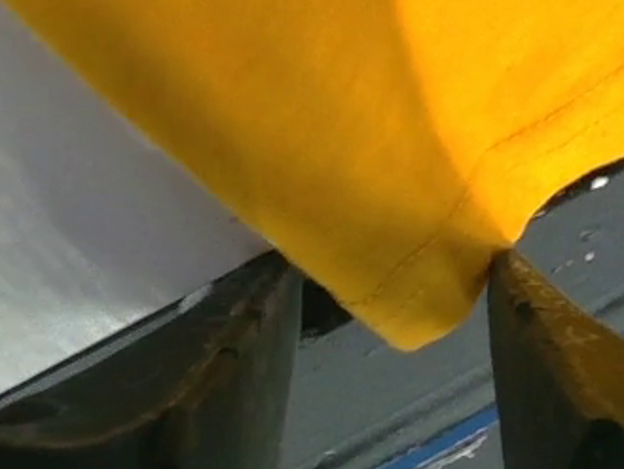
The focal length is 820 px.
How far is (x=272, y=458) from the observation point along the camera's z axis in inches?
4.63

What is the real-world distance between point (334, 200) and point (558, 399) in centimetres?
5.4

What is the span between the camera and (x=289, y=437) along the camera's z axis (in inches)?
6.80

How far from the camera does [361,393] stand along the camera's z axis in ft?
0.563

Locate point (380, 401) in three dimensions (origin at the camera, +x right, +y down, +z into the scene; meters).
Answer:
(0.015, 0.035, 0.176)

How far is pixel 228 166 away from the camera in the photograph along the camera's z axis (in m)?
0.114

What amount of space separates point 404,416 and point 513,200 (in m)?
0.065

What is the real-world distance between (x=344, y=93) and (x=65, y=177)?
0.039 metres

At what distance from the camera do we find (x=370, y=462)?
7.54 inches

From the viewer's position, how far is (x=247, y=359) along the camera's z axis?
9.8 cm

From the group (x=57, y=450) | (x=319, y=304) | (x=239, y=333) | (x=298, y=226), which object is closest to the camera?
(x=57, y=450)

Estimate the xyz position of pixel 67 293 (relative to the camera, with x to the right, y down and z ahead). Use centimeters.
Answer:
(-3.5, 0.8, 12.5)

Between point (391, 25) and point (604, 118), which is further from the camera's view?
point (604, 118)

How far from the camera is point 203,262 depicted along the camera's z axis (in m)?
0.131

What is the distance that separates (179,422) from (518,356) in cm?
4.7

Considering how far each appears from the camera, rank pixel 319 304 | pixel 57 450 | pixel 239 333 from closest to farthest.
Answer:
pixel 57 450, pixel 239 333, pixel 319 304

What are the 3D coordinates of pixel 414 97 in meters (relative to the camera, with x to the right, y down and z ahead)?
(0.015, -0.020, 0.118)

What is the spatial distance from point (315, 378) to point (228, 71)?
7.7 cm

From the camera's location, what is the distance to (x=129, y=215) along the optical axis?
0.392 ft

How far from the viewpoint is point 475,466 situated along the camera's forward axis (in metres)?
0.212

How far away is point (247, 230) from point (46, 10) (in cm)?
4.9

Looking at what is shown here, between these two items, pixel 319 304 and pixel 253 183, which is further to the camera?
pixel 319 304
